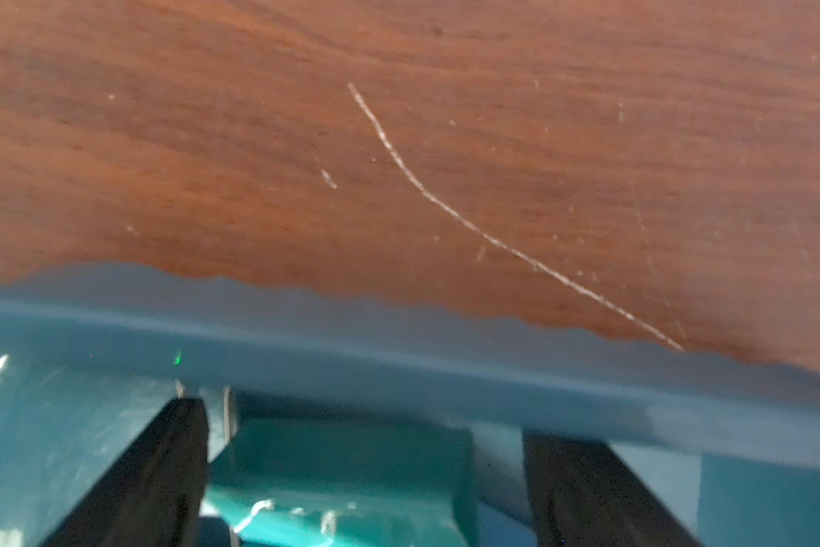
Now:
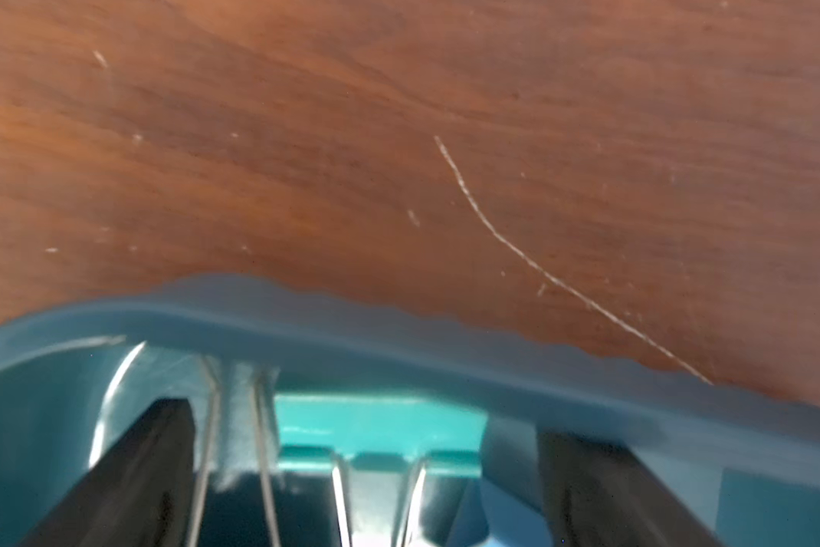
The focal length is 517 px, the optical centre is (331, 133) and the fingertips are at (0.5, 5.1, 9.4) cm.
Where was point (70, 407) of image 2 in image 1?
out of view
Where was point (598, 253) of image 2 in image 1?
[543, 207]
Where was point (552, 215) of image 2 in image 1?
[488, 166]
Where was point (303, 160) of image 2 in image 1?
[194, 121]
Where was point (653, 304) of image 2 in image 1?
[608, 261]
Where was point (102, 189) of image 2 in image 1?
out of view
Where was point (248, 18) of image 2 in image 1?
out of view
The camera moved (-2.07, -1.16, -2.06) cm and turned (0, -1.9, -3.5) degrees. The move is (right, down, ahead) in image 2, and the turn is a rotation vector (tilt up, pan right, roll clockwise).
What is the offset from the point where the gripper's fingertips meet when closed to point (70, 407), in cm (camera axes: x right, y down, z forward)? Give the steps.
Match in image 1: out of view, so can't triangulate
Depth by eye ≈ 13.2 cm
Right of the camera ≈ -6.7 cm
Down from the camera ≈ 6.5 cm
From the fingertips = (right, down, depth) − fingertips = (-6.7, 6.5, 13.2) − (0.5, 5.1, 9.4) = (-7.2, 1.4, 3.8) cm
Between the fingers? no
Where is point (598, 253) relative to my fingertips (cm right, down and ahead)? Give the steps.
Match in image 1: (543, 207)
Lens distortion: small
With the camera's turn undone = (543, 207) rotated by (0, 1.9, 3.5) degrees = (558, 222)
Disparity in x = 558 − 598 = -40 px
Pixels from centre = 558 − 331 = 227 px
Depth = (focal length × move right − pixels from centre × move ahead) / disparity = (517 × (-2.07) − 227 × (-2.06)) / (-40) = (-1070.19 − (-467.62)) / (-40) = -602.57 / (-40) = 15.1 cm
Right of the camera ≈ 7.8 cm
Down from the camera ≈ 3.3 cm
From the fingertips = (right, down, depth) − fingertips = (7.8, 3.3, 15.1) − (0.5, 5.1, 9.4) = (7.3, -1.8, 5.7) cm
Between the fingers? no
